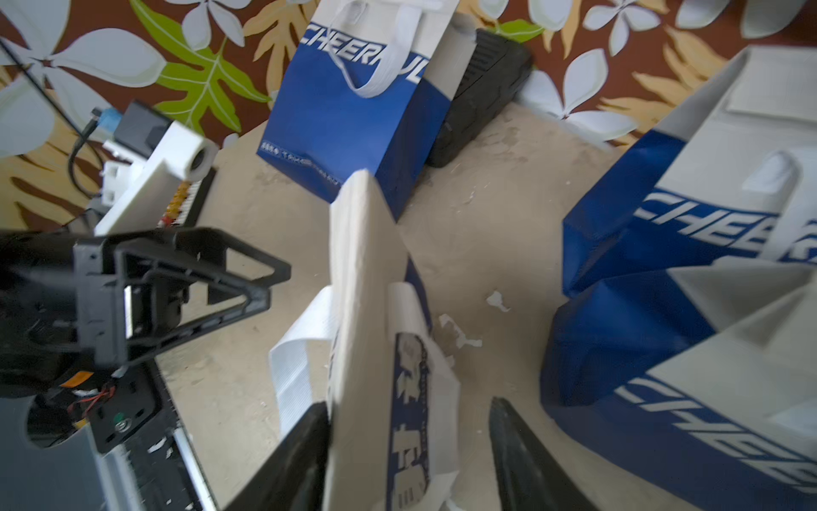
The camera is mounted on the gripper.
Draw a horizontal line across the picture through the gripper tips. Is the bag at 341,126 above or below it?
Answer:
In the picture, the bag at 341,126 is above the gripper tips.
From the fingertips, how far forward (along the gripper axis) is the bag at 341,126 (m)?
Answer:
0.315 meters or so.
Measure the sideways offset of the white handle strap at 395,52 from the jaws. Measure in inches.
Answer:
Maybe 0.6 inches left.
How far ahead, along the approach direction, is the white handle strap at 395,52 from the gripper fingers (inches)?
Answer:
About 12.7 inches.
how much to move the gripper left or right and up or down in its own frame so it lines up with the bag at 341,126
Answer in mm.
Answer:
Shift 83 millimeters left and 62 millimeters up.
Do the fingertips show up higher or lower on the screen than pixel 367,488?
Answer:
The fingertips are higher in the image.
